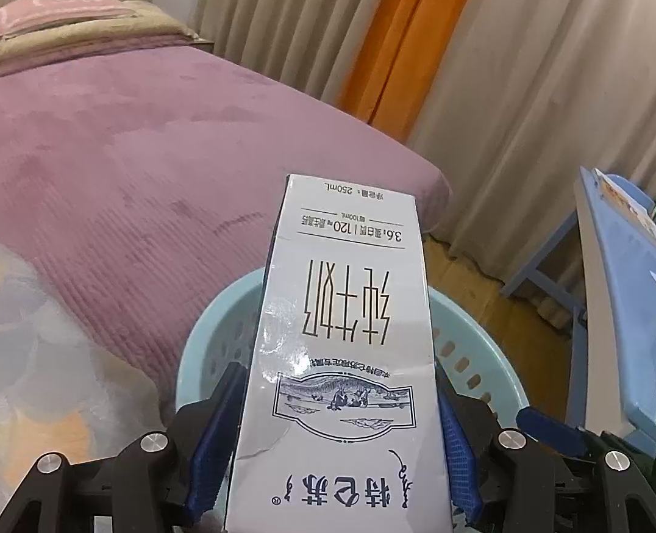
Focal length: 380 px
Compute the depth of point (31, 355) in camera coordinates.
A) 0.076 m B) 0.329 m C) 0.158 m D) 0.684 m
C) 0.158 m
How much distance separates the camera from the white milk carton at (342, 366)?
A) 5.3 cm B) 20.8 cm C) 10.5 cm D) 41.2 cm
C) 10.5 cm
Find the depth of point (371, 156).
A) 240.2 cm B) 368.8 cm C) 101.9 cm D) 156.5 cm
C) 101.9 cm
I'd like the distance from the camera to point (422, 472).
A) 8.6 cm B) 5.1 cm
A) 8.6 cm
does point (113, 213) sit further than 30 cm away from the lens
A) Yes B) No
A) Yes
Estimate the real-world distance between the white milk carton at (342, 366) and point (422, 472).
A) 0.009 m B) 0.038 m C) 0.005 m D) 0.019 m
B) 0.038 m
